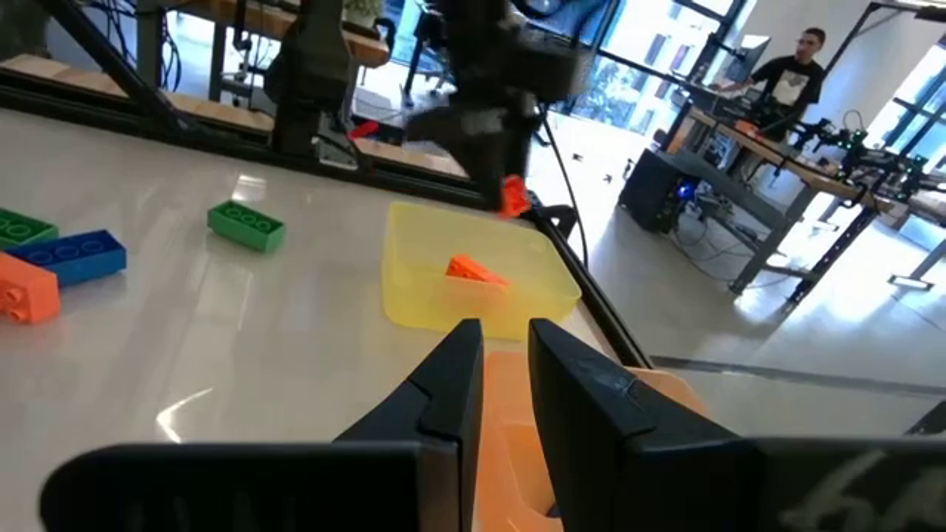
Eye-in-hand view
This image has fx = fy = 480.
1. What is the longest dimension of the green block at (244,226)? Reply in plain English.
It's about 2.7 inches long.
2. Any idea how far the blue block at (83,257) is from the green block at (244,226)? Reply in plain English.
Roughly 5.0 inches in a straight line.
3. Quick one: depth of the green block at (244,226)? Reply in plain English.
It's about 17.6 inches away.
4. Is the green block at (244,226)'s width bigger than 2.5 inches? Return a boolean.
False
